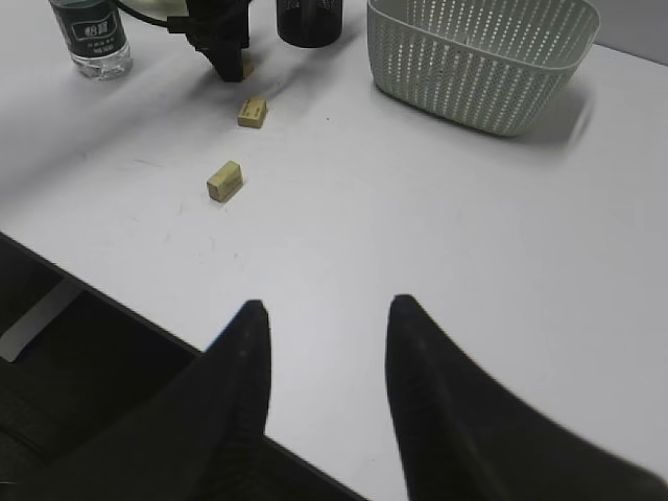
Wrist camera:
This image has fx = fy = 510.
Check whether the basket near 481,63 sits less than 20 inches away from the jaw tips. yes
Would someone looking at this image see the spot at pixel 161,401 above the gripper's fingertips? no
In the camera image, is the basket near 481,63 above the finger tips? yes
